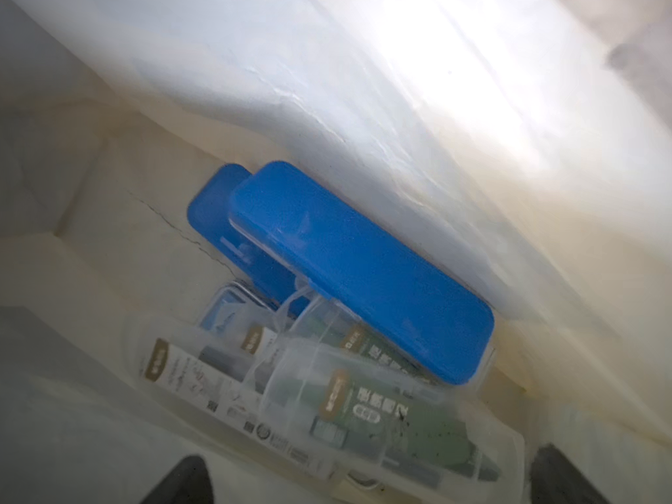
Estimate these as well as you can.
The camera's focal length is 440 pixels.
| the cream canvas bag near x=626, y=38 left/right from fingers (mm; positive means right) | 34 |
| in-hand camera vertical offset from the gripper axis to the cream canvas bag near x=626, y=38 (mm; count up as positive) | 82 |
